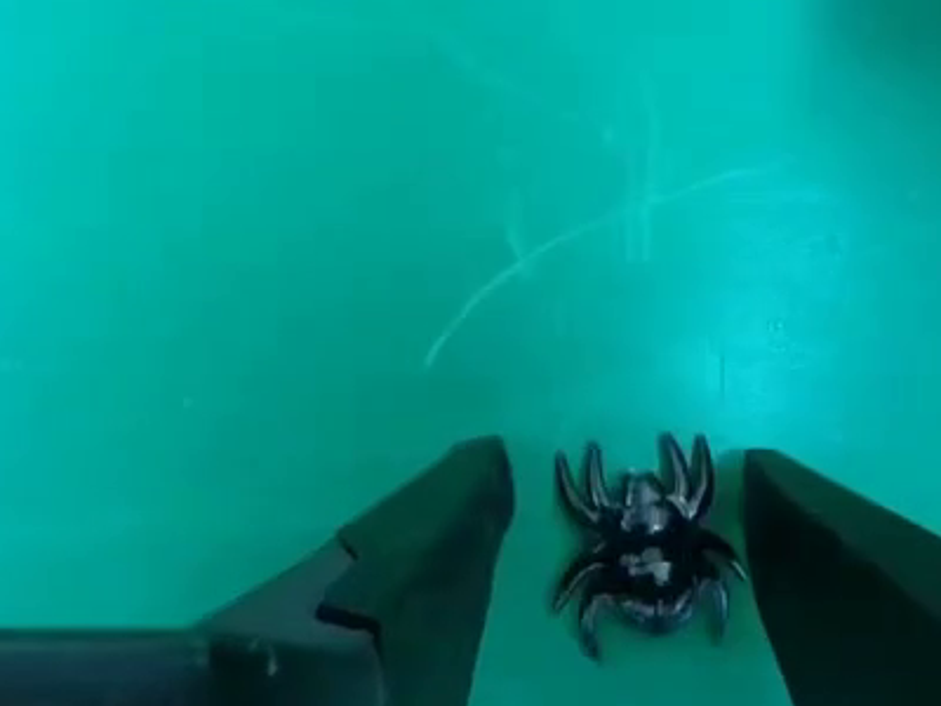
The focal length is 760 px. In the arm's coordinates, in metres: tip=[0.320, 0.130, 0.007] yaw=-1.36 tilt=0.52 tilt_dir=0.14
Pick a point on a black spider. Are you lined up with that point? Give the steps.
Black spider: pixel (641, 547)
Where the gripper would land: (626, 478)
Error right in the picture ~ 0.001 m
Error up in the picture ~ -0.008 m
Picture right, in the arm's axes = (cos(yaw), sin(yaw)) = (cos(-1.36), sin(-1.36)) = (0.209, -0.978)
Picture up, in the arm's axes = (-sin(yaw), cos(yaw)) = (0.978, 0.209)
Move = error right * picture right + error up * picture up = 0.001 * (0.209, -0.978) + (-0.008) * (0.978, 0.209) = (-0.008, -0.003) m
Target = tip + move = (0.320, 0.130) + (-0.008, -0.003) = (0.312, 0.127) m
Length of the move = sqrt((-0.008)**2 + (-0.003)**2) = 0.009 m
Lined up (within 0.02 m)? 0.009 < 0.02, so yes
